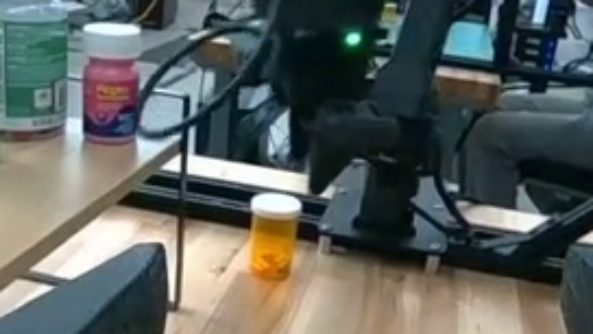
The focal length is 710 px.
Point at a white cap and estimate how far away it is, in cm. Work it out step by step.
Position in the image: (110, 36)
Endpoints: (83, 40), (140, 40)
Size in the image = 140 - 83 = 57 px
Actual size ≈ 3.8 cm
Depth = focal length * actual size / size in the image = 710 * 3.8 / 57 = 47.3 cm
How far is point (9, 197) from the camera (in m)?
0.401
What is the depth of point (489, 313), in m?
0.644
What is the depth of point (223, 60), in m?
1.752
